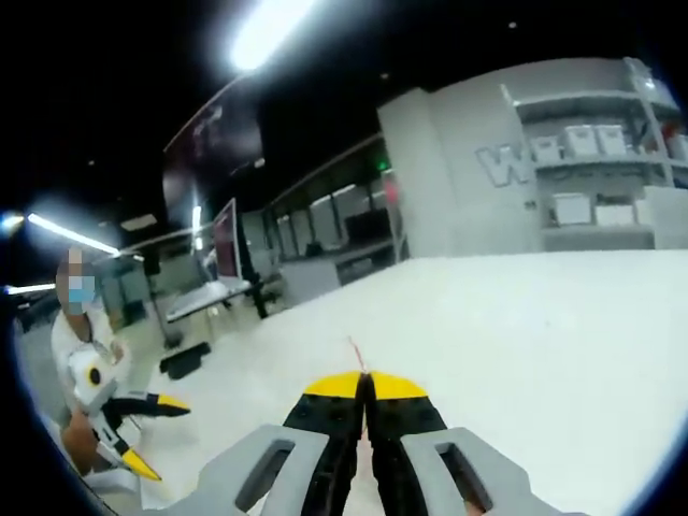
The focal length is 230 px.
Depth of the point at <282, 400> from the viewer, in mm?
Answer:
278 mm or so.
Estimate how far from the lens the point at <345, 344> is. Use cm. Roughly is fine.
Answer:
Roughly 43 cm.
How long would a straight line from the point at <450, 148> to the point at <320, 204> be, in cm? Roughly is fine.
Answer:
254 cm or so.
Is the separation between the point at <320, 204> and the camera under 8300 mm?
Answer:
Yes.
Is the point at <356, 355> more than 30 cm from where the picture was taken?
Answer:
Yes.
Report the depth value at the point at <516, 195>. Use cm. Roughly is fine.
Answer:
It's 221 cm away.
